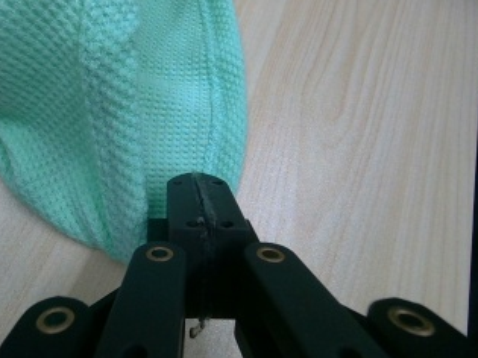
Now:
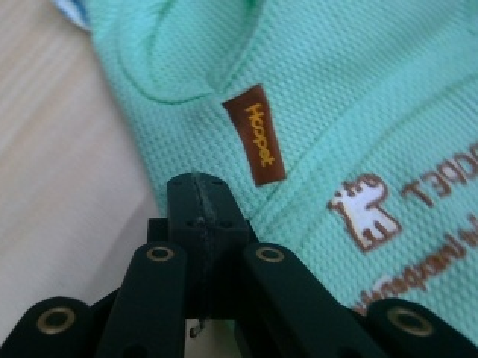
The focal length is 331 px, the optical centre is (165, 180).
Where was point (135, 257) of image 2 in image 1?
on the gripper
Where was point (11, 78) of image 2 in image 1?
out of view
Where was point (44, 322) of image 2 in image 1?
on the gripper
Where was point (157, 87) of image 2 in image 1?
out of view
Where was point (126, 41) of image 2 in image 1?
out of view
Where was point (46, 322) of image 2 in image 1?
on the gripper
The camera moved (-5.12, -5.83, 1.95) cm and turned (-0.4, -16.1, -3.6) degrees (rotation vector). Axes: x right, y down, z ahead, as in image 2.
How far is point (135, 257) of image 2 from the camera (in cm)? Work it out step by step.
Same point in image 1: it moves with the camera, so can't triangulate
Depth by eye ~ 7.0 cm
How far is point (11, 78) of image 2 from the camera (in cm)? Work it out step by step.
Same point in image 1: out of view, so can't triangulate
Depth by eye ~ 13.9 cm
